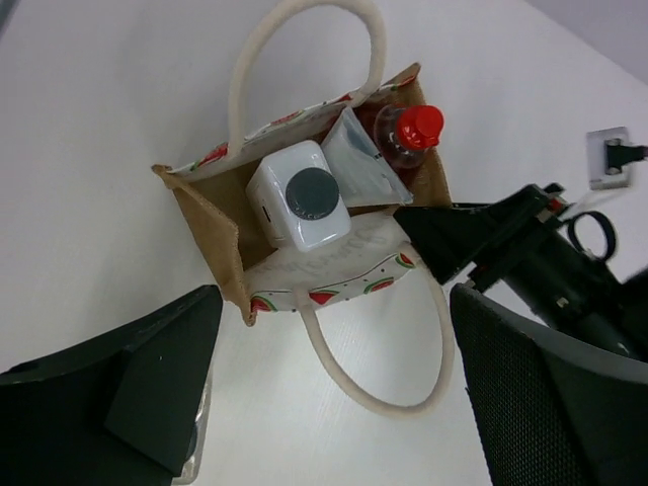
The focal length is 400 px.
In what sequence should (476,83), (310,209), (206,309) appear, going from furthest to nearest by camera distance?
(476,83) > (310,209) > (206,309)

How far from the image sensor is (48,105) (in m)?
0.374

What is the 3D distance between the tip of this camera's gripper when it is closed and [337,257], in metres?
0.223

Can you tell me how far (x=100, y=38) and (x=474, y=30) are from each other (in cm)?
43.6

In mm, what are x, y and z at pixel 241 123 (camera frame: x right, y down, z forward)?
(-55, -76, 248)

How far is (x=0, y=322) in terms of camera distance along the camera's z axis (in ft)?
1.199

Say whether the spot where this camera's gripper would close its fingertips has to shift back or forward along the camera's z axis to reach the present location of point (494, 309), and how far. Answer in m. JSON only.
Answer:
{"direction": "back", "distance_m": 0.034}

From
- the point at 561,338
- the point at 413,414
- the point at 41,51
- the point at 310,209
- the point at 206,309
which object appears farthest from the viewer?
the point at 41,51

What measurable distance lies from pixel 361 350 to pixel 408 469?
165 millimetres

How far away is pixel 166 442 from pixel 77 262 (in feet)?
1.135

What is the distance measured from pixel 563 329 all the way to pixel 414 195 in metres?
0.157

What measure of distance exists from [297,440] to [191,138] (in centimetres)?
35.2

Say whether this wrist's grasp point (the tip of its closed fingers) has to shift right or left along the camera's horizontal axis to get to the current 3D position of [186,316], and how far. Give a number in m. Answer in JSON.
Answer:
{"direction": "left", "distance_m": 0.043}

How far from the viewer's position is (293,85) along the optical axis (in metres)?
0.441

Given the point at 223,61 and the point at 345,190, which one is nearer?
the point at 345,190

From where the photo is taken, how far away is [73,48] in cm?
38.0

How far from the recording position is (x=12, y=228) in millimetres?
367

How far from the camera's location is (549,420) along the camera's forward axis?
8.0 centimetres

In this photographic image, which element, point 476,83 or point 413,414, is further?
point 476,83

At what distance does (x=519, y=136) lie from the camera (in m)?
0.526

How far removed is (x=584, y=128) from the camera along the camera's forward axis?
1.828 ft

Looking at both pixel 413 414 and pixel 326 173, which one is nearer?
pixel 326 173

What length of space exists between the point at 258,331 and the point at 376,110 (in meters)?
0.261

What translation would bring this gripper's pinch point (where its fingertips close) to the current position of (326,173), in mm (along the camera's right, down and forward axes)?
(-3, -67, 119)

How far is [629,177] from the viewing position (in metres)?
0.259

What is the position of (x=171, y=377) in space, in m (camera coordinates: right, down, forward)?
(-0.043, 0.036, 0.107)

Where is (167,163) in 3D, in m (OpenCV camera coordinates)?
(-0.166, -0.083, 0.405)
